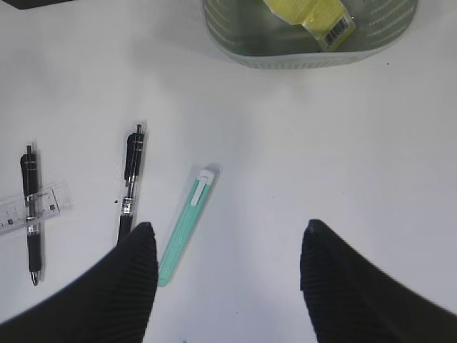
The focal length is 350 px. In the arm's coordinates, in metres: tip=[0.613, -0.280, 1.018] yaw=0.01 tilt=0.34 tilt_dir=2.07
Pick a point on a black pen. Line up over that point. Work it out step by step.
Black pen: pixel (136, 139)
Where the gripper would land: (259, 155)
Error right in the picture: about -0.123 m
Error up in the picture: about 0.014 m
Picture right, in the arm's axes = (cos(yaw), sin(yaw)) = (cos(0.01), sin(0.01)) = (1.000, 0.010)
Picture up, in the arm's axes = (-sin(yaw), cos(yaw)) = (-0.010, 1.000)
Move = error right * picture right + error up * picture up = -0.123 * (1.000, 0.010) + 0.014 * (-0.010, 1.000) = (-0.123, 0.013) m
Target = tip + move = (0.613, -0.280) + (-0.123, 0.013) = (0.490, -0.267) m
Length of the move = sqrt((-0.123)^2 + 0.013^2) = 0.124 m
Already lined up (within 0.02 m)? 0.124 >= 0.02, so no
